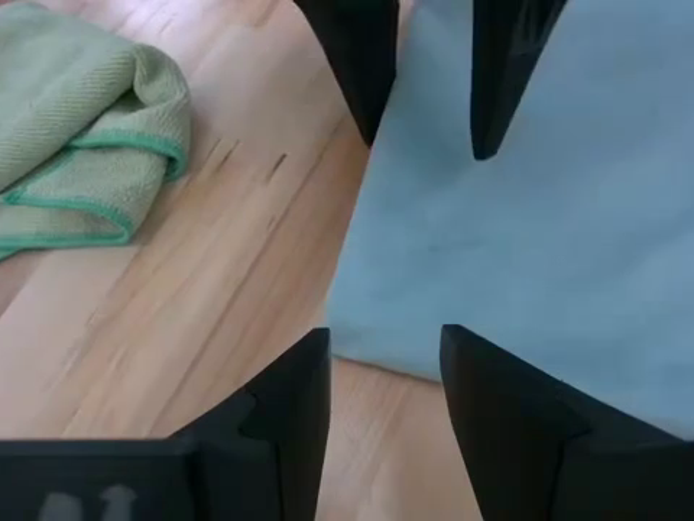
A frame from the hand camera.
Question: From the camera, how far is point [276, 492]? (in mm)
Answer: That's 57 mm.

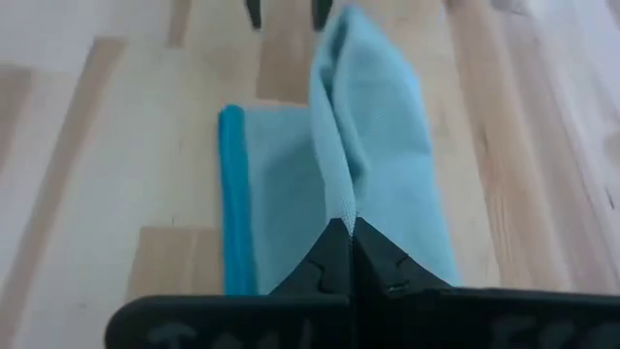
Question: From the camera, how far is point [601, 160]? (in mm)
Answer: That's 212 mm.

